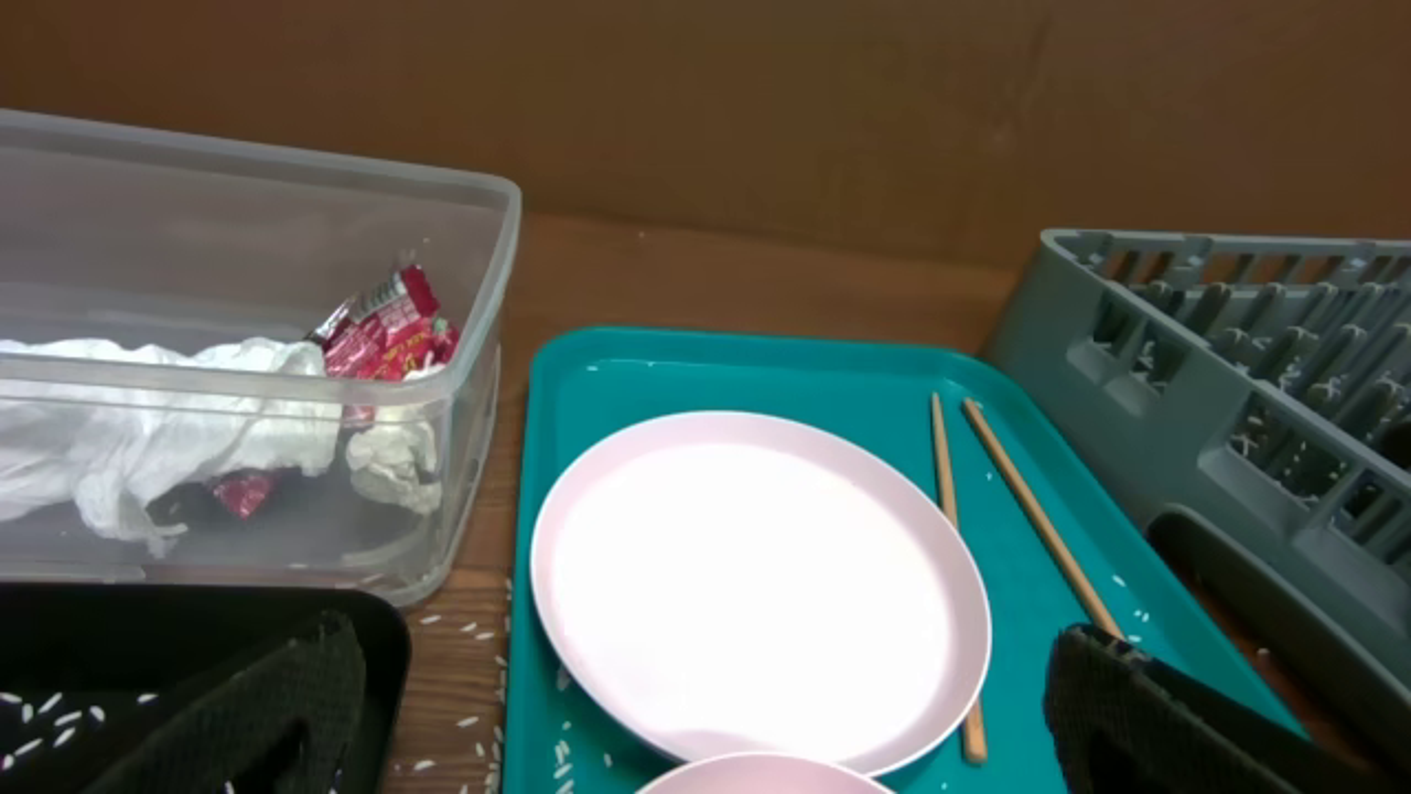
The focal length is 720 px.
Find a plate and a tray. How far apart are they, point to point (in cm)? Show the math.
Plate: pixel (761, 603), depth ~ 29.8 cm
Tray: pixel (620, 376), depth ~ 41.6 cm
Gap in the image plane ~ 12.2 cm
Depth gap = 41.6 - 29.8 = 11.8 cm
Total distance = sqrt(gap in the image plane**2 + depth gap**2) = sqrt(12.2**2 + 11.8**2) = 17.0 cm
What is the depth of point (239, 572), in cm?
26.1
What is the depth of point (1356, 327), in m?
0.55
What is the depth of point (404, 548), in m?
0.27
